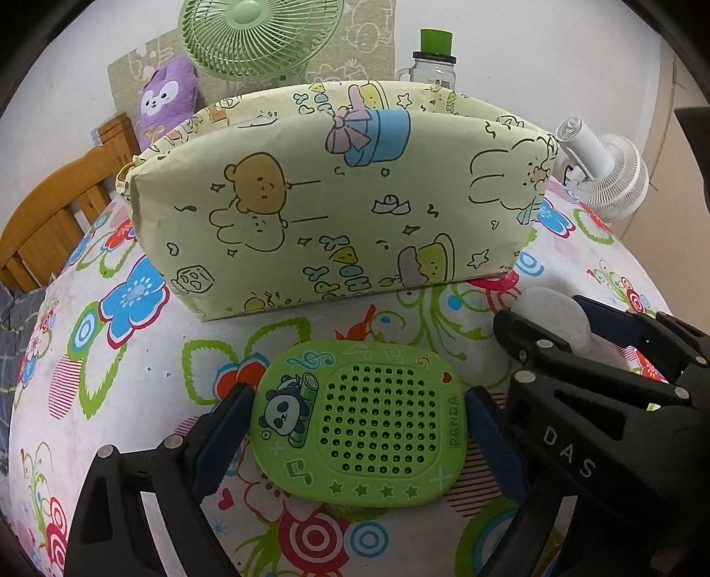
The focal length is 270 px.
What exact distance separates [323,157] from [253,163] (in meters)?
0.02

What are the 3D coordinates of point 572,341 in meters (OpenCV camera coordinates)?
(0.111, 0.016, 0.109)

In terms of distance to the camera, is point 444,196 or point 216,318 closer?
point 444,196

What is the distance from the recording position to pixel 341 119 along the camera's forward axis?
7.1 cm

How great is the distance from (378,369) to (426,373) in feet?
0.07

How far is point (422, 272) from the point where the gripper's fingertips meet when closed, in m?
0.07

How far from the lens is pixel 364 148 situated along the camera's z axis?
0.261ft

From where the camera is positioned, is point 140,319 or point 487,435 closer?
point 487,435

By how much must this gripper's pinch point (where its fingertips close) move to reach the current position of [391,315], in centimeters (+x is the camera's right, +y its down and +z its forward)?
(1.8, -3.2, 1.4)

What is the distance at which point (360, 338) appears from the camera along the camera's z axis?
0.14m

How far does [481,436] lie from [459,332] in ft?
0.20

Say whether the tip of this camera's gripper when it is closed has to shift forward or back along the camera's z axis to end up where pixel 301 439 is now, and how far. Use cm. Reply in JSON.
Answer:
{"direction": "back", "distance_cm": 3.3}

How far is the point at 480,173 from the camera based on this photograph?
9.3 centimetres

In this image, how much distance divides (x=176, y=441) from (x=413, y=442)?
3.40 inches

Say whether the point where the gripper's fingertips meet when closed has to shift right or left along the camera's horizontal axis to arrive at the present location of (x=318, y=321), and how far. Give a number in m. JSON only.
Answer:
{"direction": "left", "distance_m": 0.021}

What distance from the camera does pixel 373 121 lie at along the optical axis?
0.07 meters

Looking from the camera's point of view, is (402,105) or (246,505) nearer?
(246,505)

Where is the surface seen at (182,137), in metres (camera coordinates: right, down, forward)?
(-0.103, -0.101, 0.110)

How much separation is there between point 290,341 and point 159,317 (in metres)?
0.10

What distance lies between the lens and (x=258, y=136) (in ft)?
0.23

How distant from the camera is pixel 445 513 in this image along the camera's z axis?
8.5 centimetres

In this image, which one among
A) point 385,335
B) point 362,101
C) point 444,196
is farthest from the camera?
point 362,101

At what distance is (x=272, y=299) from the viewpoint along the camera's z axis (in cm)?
13.7

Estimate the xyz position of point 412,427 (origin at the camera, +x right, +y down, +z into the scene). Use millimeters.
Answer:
(22, 47, 102)

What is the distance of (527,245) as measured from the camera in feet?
0.60

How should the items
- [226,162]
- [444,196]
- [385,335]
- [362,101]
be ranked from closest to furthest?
[226,162] → [444,196] → [385,335] → [362,101]

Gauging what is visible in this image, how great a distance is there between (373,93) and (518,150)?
151 millimetres
